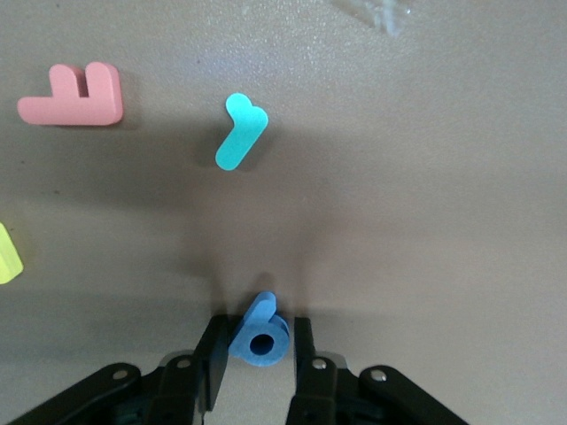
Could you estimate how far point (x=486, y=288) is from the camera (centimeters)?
Somewhere near 16.2 centimeters.
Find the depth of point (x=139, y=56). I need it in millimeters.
Approximately 118 millimeters.
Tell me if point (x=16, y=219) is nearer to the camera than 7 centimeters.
no
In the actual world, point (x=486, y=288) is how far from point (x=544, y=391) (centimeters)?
Somewhere around 8.2 centimeters.
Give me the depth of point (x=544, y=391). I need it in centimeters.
Close to 18.7 centimeters.
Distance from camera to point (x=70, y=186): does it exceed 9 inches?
no
